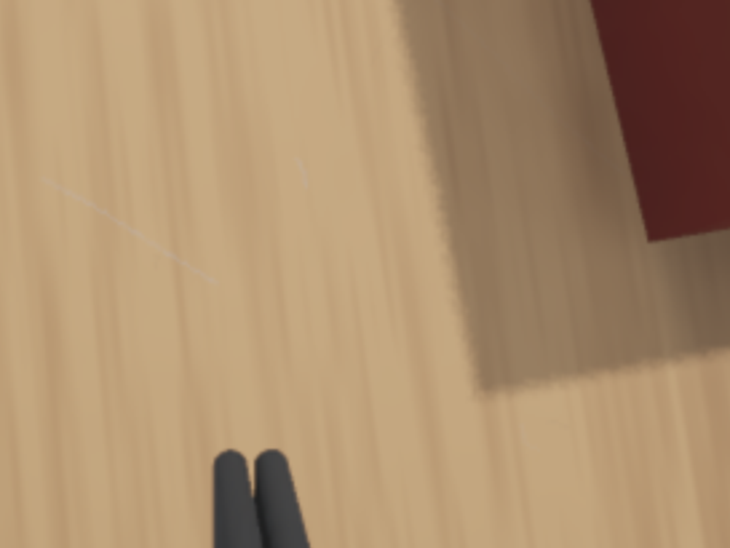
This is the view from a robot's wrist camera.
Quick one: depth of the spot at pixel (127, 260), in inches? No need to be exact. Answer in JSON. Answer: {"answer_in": 9}
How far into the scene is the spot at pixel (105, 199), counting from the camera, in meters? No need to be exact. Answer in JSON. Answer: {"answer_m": 0.23}
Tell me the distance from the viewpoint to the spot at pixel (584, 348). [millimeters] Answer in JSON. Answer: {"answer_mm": 244}
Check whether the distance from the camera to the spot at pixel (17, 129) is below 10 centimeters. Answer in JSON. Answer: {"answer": false}
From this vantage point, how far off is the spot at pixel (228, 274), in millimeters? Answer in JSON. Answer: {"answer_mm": 232}
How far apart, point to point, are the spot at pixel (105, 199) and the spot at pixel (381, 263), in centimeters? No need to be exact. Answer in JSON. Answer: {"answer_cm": 6}
